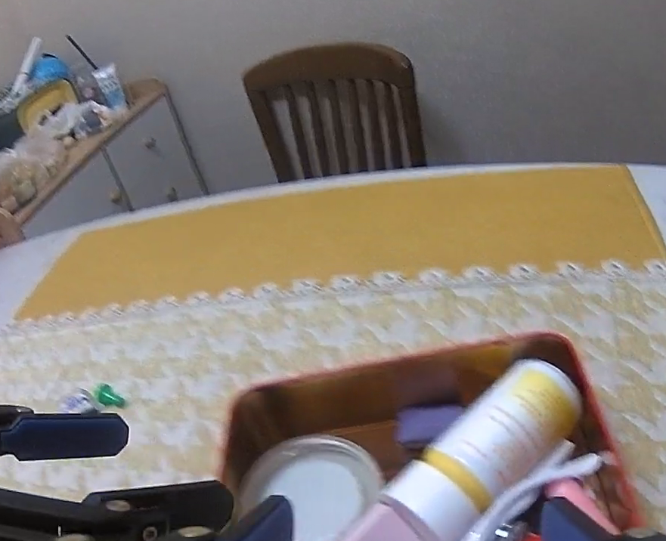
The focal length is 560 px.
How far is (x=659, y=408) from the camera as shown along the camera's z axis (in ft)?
0.92

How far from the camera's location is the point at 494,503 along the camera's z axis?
228 millimetres

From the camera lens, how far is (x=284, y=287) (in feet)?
1.55

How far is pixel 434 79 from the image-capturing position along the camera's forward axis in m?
1.17

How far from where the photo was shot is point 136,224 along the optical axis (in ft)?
2.25

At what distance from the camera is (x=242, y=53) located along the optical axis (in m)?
1.21

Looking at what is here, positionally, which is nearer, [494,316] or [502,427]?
[502,427]

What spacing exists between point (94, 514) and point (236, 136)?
129.4 centimetres

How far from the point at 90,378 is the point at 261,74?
35.89 inches

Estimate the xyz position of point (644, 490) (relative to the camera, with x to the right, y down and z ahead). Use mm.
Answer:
(160, 110, 242)

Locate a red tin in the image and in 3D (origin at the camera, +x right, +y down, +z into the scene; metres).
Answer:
(249, 394), at (-0.045, 0.065, 0.294)

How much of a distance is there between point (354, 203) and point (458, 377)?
299 mm

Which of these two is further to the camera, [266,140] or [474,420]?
[266,140]

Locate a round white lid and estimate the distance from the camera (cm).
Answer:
[314, 492], 27.1 cm

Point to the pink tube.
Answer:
(572,492)

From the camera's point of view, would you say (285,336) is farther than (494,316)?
Yes

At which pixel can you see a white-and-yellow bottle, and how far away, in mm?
(493, 439), 240 mm

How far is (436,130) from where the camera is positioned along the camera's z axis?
124.3 centimetres

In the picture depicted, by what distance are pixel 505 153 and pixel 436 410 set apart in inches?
41.64

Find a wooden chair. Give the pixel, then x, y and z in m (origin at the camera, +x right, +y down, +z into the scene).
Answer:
(336, 110), at (0.000, -0.353, 1.208)

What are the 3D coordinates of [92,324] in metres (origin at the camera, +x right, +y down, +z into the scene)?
(-0.242, 0.045, 0.527)

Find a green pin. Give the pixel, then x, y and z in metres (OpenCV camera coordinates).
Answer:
(109,397), at (-0.179, 0.093, 0.414)

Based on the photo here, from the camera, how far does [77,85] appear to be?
1167 mm
